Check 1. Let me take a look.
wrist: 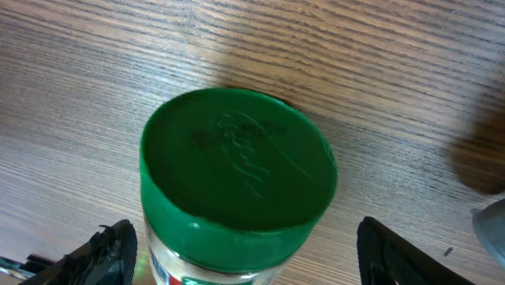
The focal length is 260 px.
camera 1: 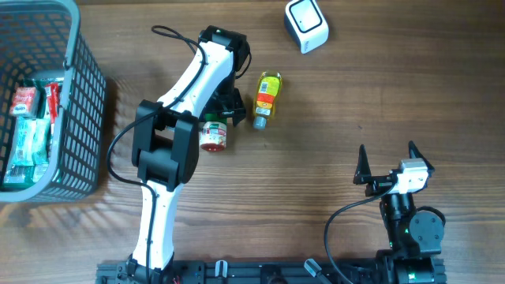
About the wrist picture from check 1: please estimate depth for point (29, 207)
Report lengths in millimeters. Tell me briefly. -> Looks like 247 millimetres.
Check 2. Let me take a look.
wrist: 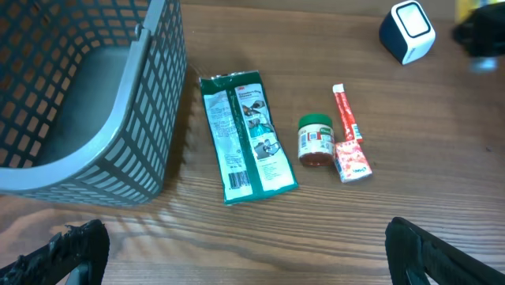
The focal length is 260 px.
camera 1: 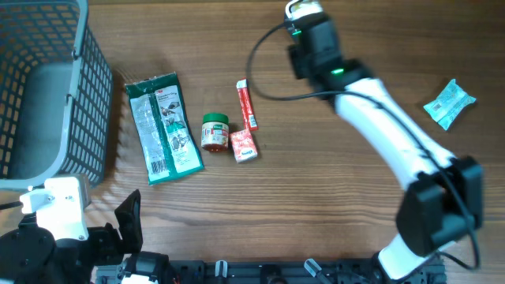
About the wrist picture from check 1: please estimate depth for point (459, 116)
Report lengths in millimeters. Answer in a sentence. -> Its depth is about 98 millimetres.
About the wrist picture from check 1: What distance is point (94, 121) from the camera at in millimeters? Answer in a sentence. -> That's 147 millimetres.
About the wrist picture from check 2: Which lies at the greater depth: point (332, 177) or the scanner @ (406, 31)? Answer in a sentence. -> The scanner @ (406, 31) is the farther one.
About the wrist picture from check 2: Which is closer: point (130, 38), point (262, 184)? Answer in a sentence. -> Point (262, 184) is closer.
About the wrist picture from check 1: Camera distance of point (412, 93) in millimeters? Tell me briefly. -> 97 millimetres, roughly.
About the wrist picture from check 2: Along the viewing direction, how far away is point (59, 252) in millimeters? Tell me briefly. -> 68 millimetres, roughly.
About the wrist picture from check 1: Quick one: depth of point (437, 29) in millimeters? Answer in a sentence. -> I'd say 82 millimetres.
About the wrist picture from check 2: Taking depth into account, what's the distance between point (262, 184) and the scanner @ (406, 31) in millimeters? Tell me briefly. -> Looks like 487 millimetres.
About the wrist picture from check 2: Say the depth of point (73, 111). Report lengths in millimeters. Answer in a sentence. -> It's 516 millimetres away.
